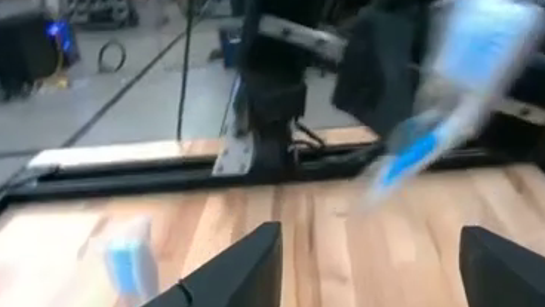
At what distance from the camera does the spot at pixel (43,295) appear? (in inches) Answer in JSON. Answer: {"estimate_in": 20.9}
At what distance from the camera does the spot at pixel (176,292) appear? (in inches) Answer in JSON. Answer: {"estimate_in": 2.9}
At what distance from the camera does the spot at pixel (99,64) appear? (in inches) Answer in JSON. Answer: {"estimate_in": 162.4}
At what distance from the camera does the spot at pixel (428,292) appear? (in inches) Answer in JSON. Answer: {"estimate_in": 18.2}
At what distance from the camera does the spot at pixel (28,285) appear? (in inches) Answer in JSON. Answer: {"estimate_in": 21.6}
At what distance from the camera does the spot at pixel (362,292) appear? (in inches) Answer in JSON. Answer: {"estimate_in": 18.8}
